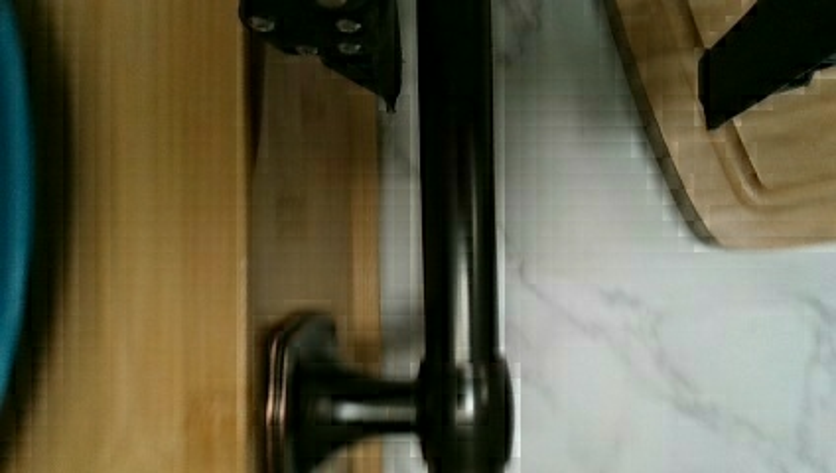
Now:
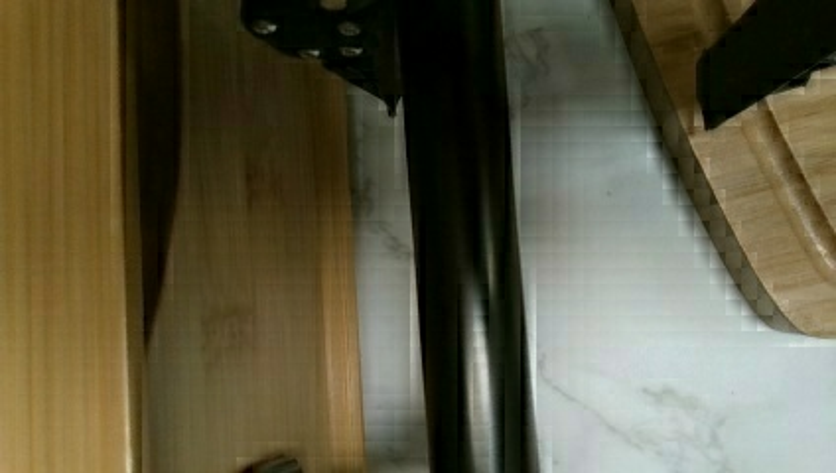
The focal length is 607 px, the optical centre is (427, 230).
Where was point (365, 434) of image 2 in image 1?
[380, 317]
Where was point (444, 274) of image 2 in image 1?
[444, 178]
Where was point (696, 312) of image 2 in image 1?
[646, 231]
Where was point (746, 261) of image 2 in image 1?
[685, 190]
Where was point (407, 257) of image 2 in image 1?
[415, 178]
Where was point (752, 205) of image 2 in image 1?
[692, 146]
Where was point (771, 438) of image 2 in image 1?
[698, 332]
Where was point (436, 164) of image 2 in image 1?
[442, 99]
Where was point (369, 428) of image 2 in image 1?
[383, 312]
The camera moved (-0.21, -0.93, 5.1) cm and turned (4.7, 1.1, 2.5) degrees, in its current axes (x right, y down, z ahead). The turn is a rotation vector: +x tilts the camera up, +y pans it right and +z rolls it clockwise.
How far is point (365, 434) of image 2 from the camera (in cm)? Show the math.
Match in image 1: (380, 317)
Lens distortion: small
Corrected for the turn = (380, 317) rotated by (-4.7, -1.1, -2.5) degrees = (372, 371)
Shift in y = 371 - 434 = -63 px
Pixels from centre = 371 - 230 = 141 px
Depth = (focal length · move down - pixels from centre · move ahead) / shift = (607 · (-0.93) - 141 · 5.1) / (-63) = (-564.51 - 719.1) / (-63) = -1283.61 / (-63) = 20.4 cm
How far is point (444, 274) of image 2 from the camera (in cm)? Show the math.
Match in image 1: (444, 178)
Lens distortion: small
Corrected for the turn = (444, 178) rotated by (-4.7, -1.1, -2.5) degrees = (431, 227)
Shift in y = 227 - 274 = -47 px
Pixels from centre = 227 - 230 = -3 px
Depth = (focal length · move down - pixels from centre · move ahead) / shift = (607 · (-0.93) - (-3) · 5.1) / (-47) = (-564.51 - (-15.3)) / (-47) = -549.21 / (-47) = 11.7 cm
